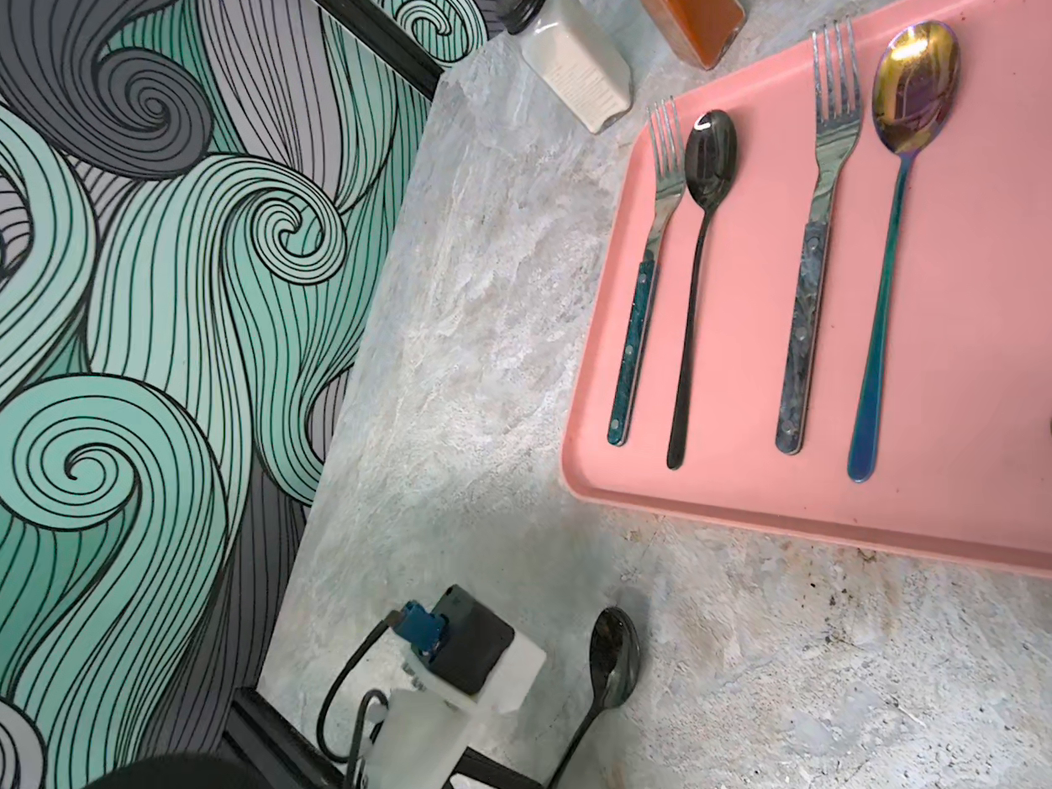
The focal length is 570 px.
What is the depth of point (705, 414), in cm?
29.9
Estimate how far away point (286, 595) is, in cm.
59.5
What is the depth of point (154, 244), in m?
0.548
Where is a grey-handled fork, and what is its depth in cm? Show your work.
Pixel: (836, 74)
Opposite edges: (808, 403), (841, 27)
Size in pixels = √((841 − 808)² + (403 − 27)²) = 377 px
True size ≈ 19.0 cm
Depth = focal length × true size / size in pixels = 570 × 19.0 / 377 = 28.7 cm
